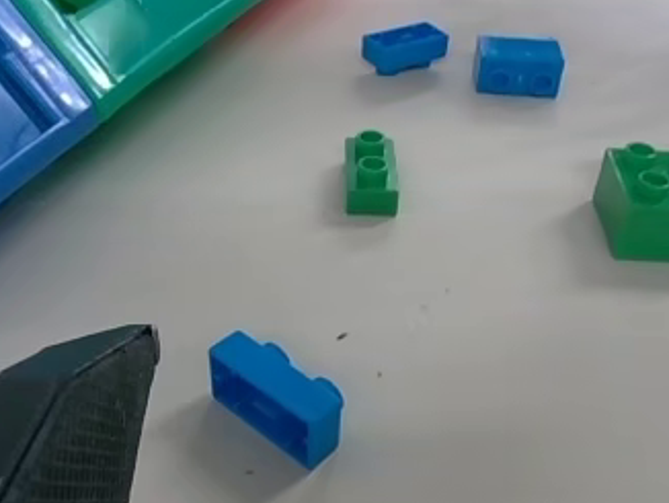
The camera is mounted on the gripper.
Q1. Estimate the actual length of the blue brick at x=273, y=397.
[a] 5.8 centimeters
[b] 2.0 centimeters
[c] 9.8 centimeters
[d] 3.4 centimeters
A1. [d]

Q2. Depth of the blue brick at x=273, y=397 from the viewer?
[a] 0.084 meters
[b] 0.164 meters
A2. [b]

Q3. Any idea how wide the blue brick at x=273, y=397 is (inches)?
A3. 0.7 inches

